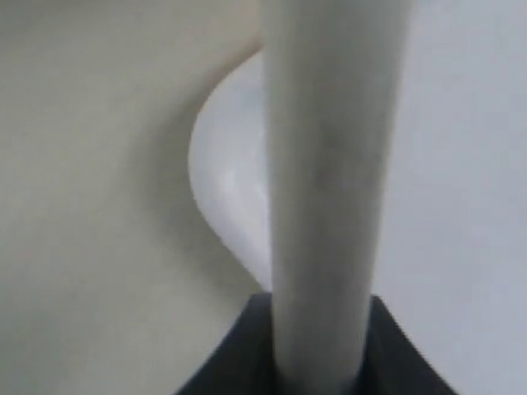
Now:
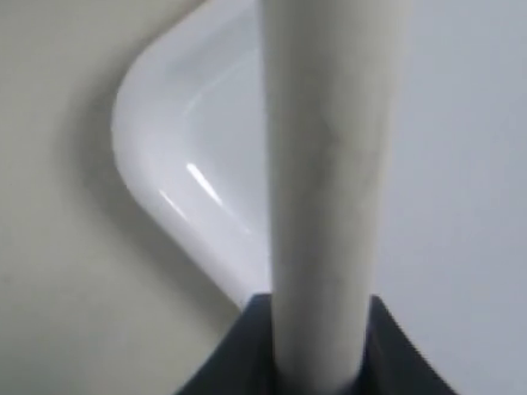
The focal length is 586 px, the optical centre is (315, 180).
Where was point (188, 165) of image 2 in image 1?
[256, 186]
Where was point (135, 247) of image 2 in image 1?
[197, 261]
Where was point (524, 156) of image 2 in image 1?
out of view
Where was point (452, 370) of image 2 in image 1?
[487, 390]
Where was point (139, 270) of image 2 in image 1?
[198, 282]
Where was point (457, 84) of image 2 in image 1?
[507, 118]
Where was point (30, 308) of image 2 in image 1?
[93, 315]
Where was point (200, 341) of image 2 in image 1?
hidden
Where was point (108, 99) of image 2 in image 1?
[184, 122]
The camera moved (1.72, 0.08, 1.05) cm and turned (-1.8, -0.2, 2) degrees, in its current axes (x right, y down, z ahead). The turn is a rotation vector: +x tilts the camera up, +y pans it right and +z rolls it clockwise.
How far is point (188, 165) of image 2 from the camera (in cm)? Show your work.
Same point in image 1: (256, 186)
Lens distortion: small
Without the rotation = (256, 186) rotated by (1.8, 0.2, -2) degrees = (258, 170)
Parallax in x = 258 - 188 = 70 px
Pixels from centre = 258 - 315 = -57 px
Depth = (focal length · move right - pixels from centre · move ahead) / parallax = (586 · 1.72 - (-57) · 1.05) / 70 = (1007.92 - (-59.85)) / 70 = 1067.77 / 70 = 15.3 cm
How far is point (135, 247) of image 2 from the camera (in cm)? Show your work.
Same point in image 1: (197, 261)
Lens distortion: small
Without the rotation = (197, 261) rotated by (1.8, 0.2, -2) degrees = (202, 246)
Parallax in x = 202 - 135 = 67 px
Pixels from centre = 202 - 315 = -113 px
Depth = (focal length · move right - pixels from centre · move ahead) / parallax = (586 · 1.72 - (-113) · 1.05) / 67 = (1007.92 - (-118.65)) / 67 = 1126.57 / 67 = 16.8 cm
